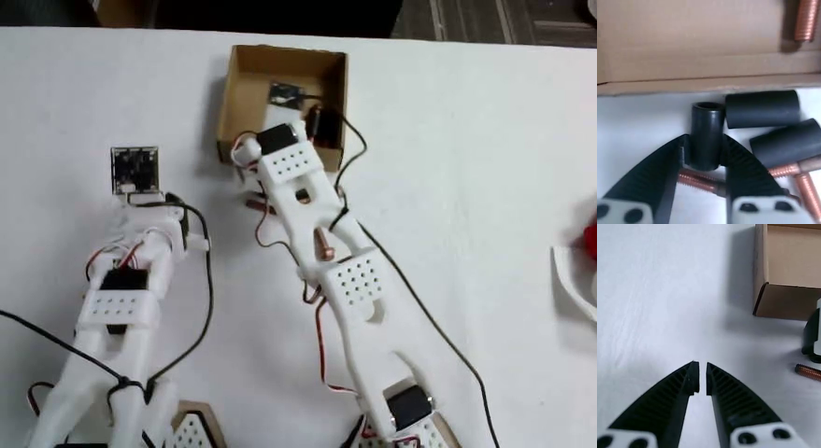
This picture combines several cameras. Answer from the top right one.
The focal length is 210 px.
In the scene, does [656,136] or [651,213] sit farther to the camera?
[656,136]

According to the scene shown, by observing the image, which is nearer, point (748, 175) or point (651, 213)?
point (651, 213)

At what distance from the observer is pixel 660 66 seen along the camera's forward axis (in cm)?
11.2

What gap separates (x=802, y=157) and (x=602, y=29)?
0.119 meters

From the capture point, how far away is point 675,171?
108 millimetres

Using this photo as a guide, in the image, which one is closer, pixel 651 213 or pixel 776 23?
pixel 651 213

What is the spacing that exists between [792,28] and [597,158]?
12.9 cm

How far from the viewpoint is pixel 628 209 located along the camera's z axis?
73 mm

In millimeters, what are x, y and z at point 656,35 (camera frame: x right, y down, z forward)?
(-27, -39, 108)

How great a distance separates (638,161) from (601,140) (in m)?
0.025

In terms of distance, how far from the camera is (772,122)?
95 millimetres

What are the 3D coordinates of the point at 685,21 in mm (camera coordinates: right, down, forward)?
(-12, -45, 105)

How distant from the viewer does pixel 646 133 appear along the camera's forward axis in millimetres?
119

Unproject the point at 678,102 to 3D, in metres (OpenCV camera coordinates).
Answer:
(-0.016, -0.005, 0.111)

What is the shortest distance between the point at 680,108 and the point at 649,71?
0.026 metres

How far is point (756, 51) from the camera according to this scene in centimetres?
10.4

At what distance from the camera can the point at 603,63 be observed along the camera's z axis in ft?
0.377

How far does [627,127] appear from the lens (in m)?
0.119

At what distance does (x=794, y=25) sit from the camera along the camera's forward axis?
0.324ft

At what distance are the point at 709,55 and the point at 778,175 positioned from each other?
0.069 m

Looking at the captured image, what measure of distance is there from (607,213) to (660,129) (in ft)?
0.172
